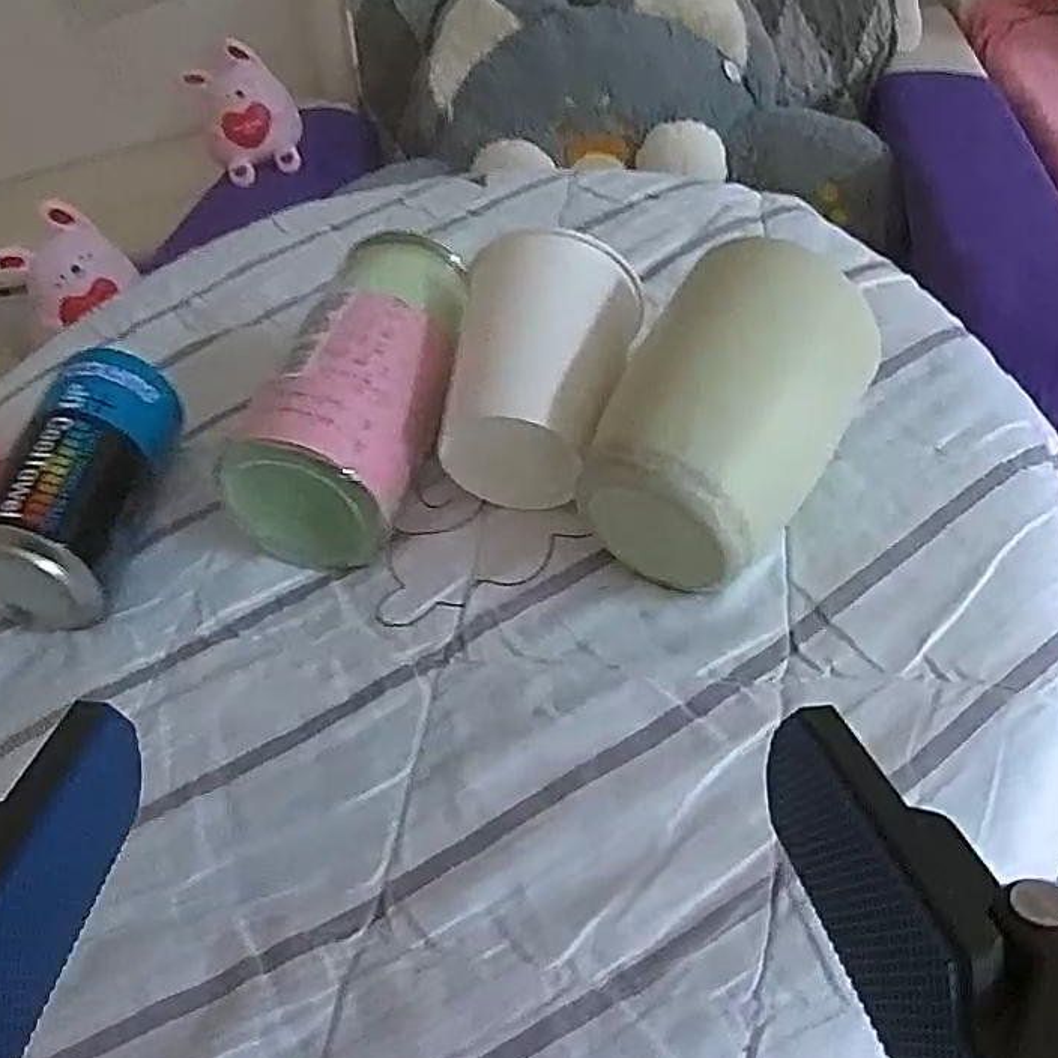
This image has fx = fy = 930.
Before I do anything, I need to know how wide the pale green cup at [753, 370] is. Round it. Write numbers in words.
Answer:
seven centimetres
